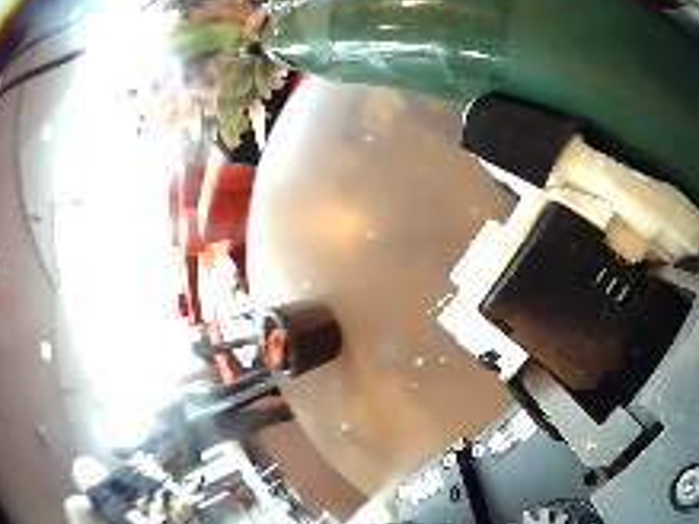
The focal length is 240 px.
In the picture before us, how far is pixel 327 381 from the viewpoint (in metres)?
0.428

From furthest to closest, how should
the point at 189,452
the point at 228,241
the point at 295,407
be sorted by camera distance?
the point at 228,241
the point at 189,452
the point at 295,407

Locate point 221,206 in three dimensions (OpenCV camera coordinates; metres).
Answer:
(-0.806, -0.360, 1.440)

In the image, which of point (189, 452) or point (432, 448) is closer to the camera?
point (432, 448)

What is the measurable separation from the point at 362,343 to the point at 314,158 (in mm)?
304

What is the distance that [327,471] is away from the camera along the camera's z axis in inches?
78.91

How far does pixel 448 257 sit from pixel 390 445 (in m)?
0.323

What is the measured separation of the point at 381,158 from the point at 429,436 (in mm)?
376

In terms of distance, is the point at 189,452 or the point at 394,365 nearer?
the point at 394,365

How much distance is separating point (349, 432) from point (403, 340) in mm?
270

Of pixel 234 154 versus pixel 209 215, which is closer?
pixel 234 154

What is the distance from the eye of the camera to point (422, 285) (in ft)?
0.861

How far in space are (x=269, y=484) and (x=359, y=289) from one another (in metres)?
5.242

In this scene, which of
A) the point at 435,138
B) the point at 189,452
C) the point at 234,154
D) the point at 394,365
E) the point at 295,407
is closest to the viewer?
the point at 435,138

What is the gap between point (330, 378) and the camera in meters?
0.420

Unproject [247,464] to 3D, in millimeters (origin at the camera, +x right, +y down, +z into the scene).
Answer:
(-2136, 3798, 3526)

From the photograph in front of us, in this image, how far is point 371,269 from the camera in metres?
0.318

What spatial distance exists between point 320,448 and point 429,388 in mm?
431

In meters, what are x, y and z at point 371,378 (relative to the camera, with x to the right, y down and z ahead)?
(0.031, 0.177, 0.339)

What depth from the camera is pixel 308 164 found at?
39.8 centimetres

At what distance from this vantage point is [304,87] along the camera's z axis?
394 millimetres

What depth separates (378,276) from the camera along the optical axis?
12.21 inches

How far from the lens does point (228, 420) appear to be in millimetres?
1314
